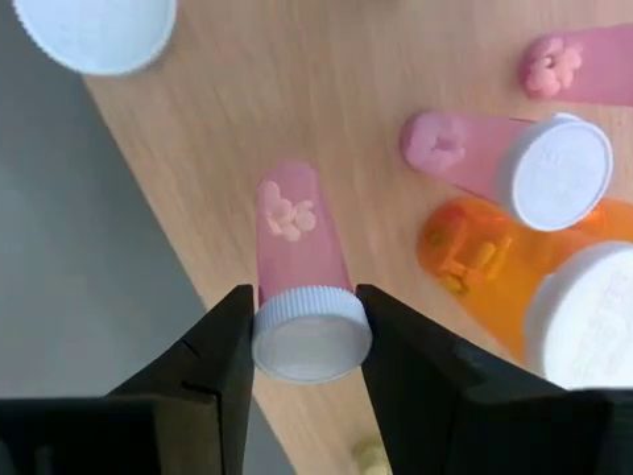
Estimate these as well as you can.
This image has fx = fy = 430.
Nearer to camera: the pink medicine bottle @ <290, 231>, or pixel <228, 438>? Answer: Pixel <228, 438>.
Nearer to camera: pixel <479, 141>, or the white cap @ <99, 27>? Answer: The white cap @ <99, 27>.
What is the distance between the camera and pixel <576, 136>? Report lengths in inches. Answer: Its depth is about 3.9 in.
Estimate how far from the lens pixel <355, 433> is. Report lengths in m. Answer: Roughly 0.194 m from the viewpoint.
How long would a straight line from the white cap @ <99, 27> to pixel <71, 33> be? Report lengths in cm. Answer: It's about 0.5 cm.
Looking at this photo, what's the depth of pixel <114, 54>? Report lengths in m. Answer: Estimated at 0.072 m.
